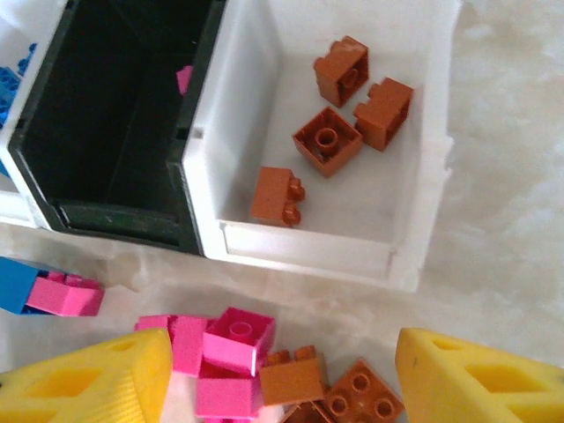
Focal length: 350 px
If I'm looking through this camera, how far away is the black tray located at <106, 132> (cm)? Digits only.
26.4

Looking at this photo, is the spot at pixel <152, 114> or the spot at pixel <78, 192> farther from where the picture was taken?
spot at pixel <152, 114>

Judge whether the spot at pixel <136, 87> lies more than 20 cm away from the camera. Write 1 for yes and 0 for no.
1

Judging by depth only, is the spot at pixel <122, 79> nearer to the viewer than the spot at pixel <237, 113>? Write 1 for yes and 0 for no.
0

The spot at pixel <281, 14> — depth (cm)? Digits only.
23.2

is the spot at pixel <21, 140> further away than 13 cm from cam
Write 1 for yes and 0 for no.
1

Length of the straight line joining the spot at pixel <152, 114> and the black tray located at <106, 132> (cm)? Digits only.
4.0

